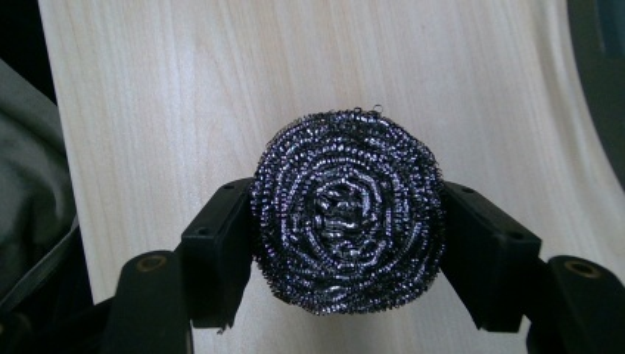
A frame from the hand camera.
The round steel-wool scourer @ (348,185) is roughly 2.0 inches across.
